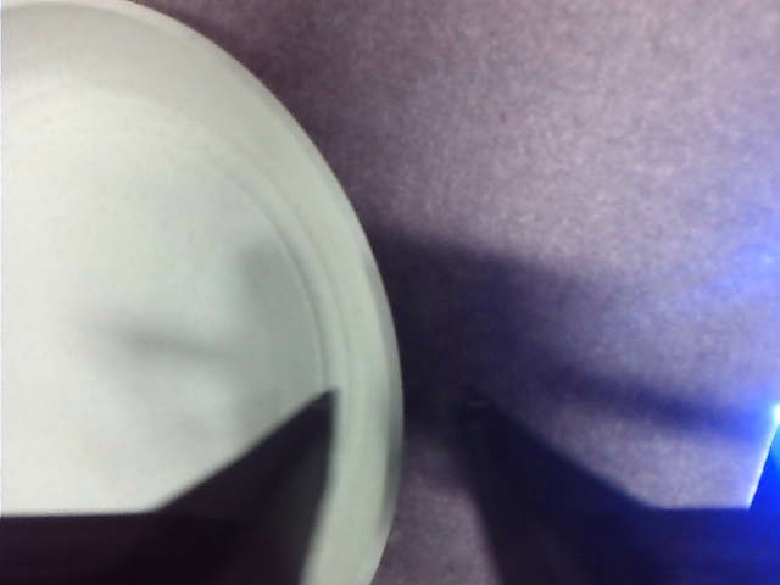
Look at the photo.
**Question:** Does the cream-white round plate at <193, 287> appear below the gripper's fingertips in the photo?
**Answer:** No.

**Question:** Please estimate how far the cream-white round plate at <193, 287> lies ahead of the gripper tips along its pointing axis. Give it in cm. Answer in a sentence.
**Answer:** Only counting the approach direction, the cream-white round plate at <193, 287> is forward of the fingertip plane by 2.4 cm.

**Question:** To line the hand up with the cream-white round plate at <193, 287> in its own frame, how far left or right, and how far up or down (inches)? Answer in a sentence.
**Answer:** To line the gripper up with the cream-white round plate at <193, 287> in its own frame, it should move 2.2 in left and 0.8 in up.

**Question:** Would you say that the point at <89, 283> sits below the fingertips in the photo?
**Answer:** No.

